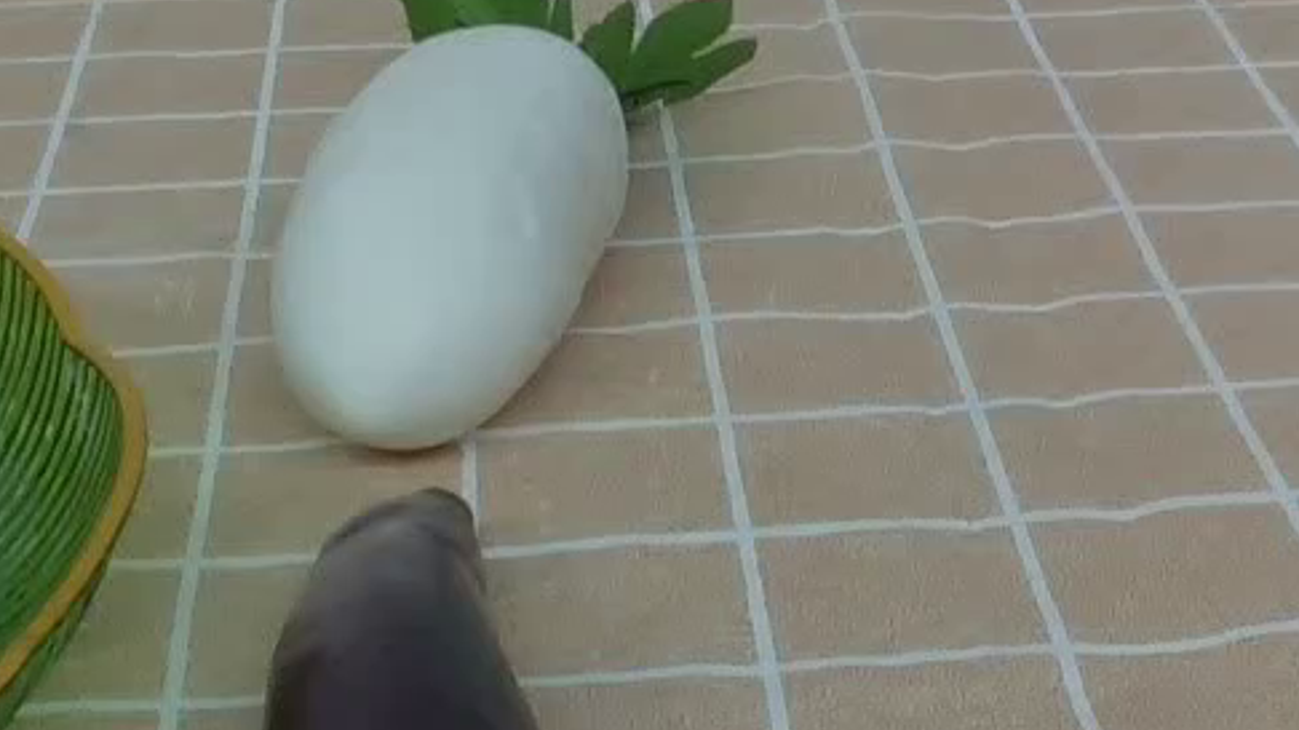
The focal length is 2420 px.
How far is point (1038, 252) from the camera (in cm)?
51.4
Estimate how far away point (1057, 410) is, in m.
0.459
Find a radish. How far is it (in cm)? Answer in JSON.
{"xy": [458, 207], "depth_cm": 44.1}
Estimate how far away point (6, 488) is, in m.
0.399
